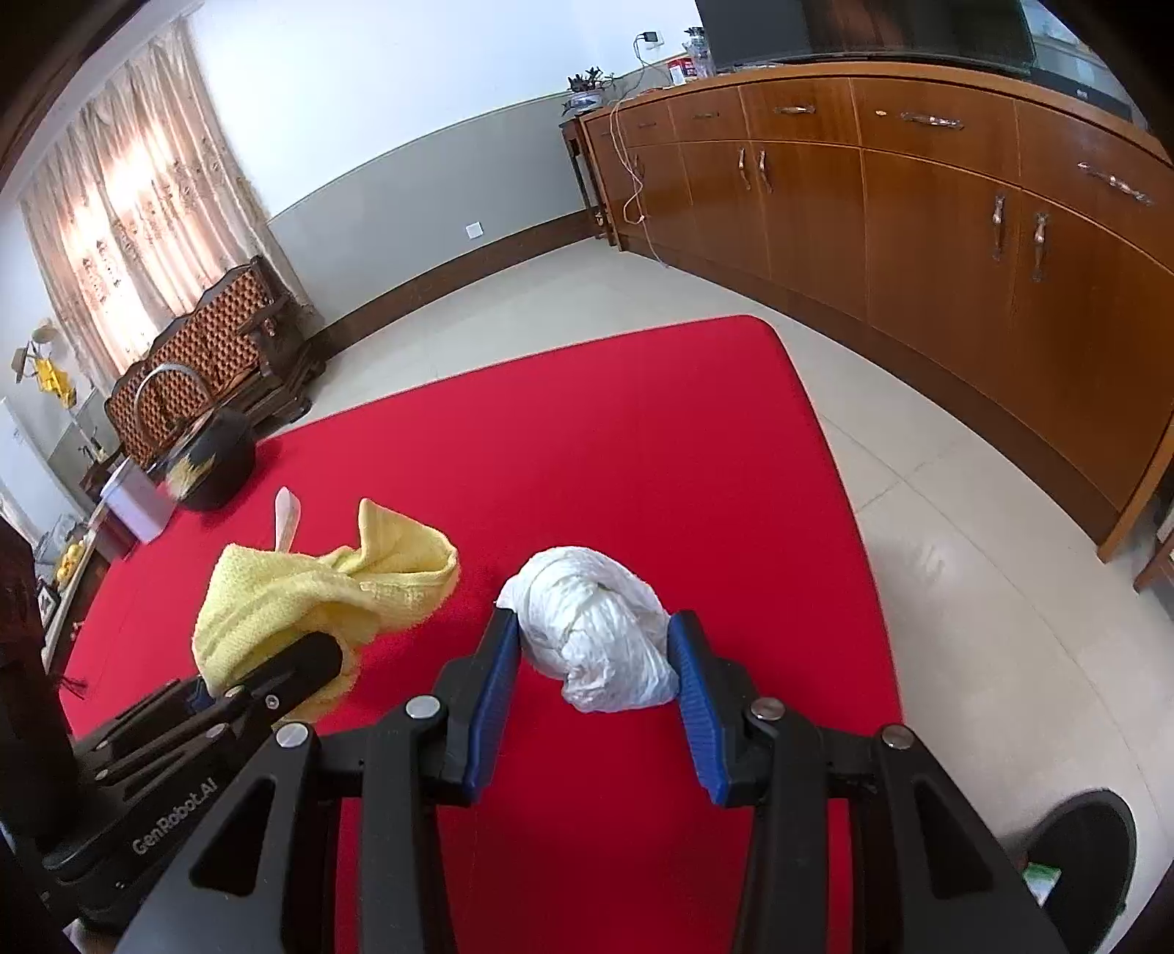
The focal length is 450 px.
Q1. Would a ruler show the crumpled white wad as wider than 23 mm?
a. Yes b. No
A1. a

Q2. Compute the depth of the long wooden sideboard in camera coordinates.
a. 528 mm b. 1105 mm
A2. a

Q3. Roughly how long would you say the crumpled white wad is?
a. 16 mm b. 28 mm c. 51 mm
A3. c

